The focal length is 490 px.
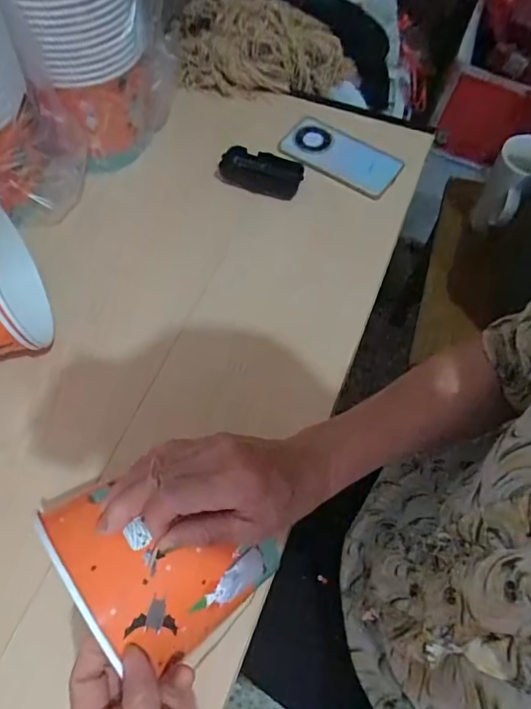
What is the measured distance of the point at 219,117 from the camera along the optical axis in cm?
78.5

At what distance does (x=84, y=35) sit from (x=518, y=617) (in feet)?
2.048

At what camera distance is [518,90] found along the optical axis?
122.0 cm

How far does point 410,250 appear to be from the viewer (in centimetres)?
128.7

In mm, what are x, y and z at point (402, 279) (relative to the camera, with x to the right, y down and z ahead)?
(343, -185, 1287)

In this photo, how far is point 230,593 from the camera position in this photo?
1.132 ft

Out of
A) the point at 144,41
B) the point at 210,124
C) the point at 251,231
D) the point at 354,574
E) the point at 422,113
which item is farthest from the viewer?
the point at 422,113

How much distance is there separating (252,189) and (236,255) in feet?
0.295

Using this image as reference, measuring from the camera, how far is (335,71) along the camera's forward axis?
0.860m

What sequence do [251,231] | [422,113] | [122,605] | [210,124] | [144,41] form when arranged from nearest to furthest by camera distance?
[122,605]
[144,41]
[251,231]
[210,124]
[422,113]

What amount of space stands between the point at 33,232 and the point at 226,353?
28.6 cm

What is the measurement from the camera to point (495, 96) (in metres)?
1.231

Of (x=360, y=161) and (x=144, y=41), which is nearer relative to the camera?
(x=144, y=41)

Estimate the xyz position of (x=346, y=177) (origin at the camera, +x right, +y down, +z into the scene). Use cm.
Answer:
(10.9, -24.1, 70.8)

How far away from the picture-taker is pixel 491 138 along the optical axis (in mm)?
1331

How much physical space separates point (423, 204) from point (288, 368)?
1.087 meters

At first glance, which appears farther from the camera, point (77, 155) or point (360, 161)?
point (360, 161)

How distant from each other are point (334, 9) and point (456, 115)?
1.251 ft

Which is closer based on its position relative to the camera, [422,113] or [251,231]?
[251,231]

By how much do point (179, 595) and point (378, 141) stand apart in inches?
28.63

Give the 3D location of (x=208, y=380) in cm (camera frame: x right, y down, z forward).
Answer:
(-6.8, 3.2, 57.8)

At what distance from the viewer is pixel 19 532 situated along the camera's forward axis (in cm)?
57.9

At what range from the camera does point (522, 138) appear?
0.844m
